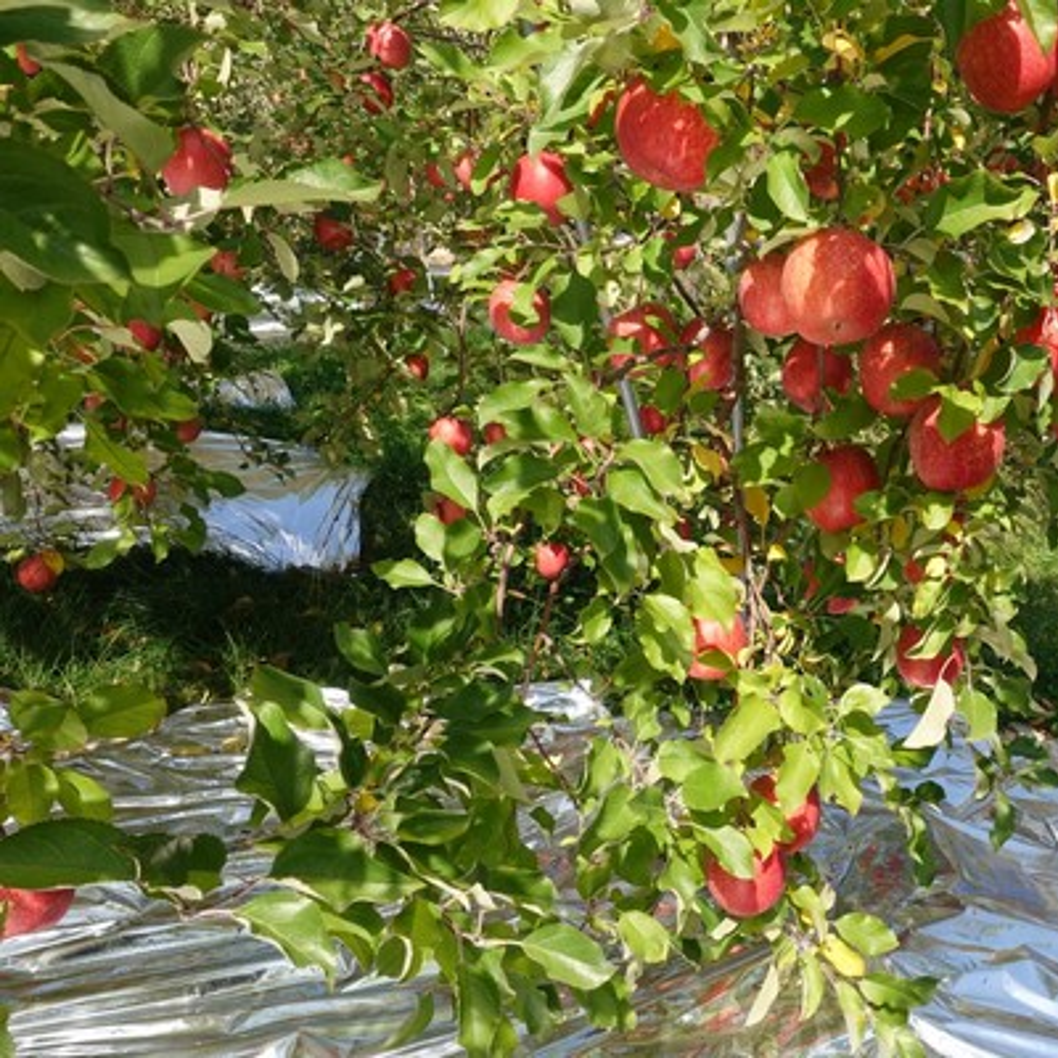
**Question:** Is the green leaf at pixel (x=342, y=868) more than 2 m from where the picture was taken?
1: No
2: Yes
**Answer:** 1

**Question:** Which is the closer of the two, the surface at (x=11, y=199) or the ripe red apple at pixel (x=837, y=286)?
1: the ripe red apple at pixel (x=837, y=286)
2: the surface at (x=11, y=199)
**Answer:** 2

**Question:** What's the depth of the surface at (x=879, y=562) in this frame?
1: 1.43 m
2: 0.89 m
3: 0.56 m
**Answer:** 1

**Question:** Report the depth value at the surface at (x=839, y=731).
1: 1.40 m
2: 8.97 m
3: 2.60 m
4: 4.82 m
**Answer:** 1

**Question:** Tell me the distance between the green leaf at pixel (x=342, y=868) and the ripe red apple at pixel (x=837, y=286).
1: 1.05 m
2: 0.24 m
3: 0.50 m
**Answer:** 3

